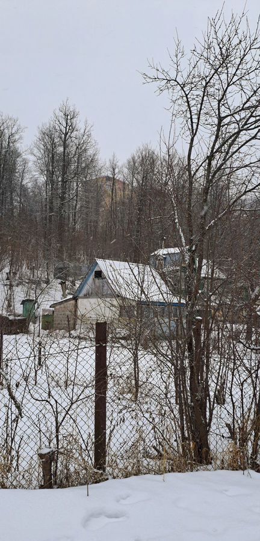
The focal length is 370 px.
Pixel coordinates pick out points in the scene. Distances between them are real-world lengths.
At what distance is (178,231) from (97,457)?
7.35 ft

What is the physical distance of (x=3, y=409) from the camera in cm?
596

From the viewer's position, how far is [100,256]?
26266 millimetres

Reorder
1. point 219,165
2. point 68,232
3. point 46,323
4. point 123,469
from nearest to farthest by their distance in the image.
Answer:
point 123,469
point 219,165
point 46,323
point 68,232

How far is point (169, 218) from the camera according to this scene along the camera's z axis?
12.4 ft

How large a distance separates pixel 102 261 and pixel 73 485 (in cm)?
1502

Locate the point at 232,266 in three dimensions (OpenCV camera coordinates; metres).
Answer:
(0.98, -0.04, 3.50)

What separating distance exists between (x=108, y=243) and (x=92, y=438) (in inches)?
950

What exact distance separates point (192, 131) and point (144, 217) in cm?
142

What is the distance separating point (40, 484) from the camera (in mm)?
3072

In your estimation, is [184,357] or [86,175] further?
[86,175]

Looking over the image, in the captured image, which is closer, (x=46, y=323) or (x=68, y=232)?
(x=46, y=323)

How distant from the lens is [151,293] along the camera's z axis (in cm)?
417

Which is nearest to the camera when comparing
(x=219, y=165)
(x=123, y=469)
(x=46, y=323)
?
(x=123, y=469)

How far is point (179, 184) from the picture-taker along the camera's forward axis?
3719 millimetres

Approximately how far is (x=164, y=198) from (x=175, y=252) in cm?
59

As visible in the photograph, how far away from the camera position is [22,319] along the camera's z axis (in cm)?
1611

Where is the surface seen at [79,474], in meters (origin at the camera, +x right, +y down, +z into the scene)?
(-0.43, 1.73, 3.10)

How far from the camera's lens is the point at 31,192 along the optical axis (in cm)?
3688

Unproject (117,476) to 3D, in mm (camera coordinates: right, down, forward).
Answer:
(-109, 1819, 3234)

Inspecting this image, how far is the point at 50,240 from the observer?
27234mm

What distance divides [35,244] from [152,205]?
22842 millimetres

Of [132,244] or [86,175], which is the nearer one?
[132,244]
